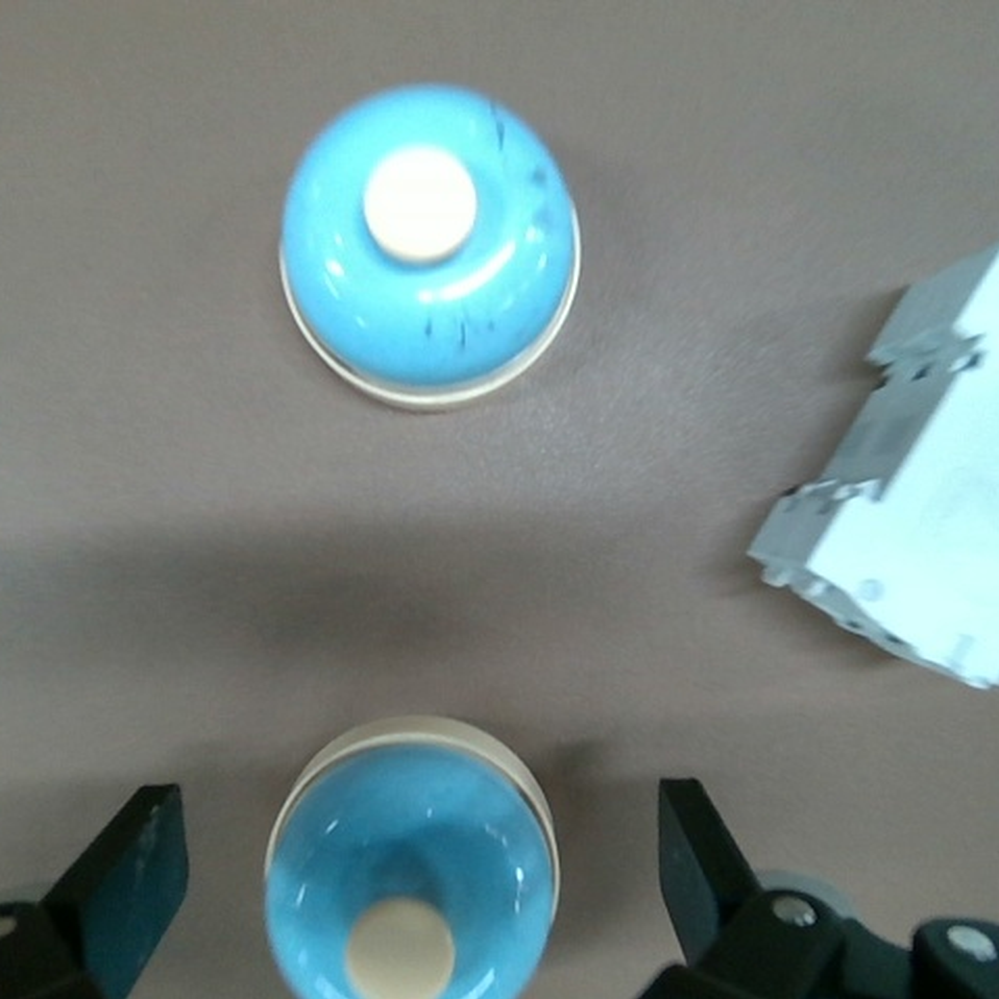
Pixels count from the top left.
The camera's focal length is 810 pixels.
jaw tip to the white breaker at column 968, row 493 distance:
12.1 centimeters
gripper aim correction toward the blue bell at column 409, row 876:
left by 0.1 centimeters; down by 0.7 centimeters
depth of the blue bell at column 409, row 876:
14.8 centimeters
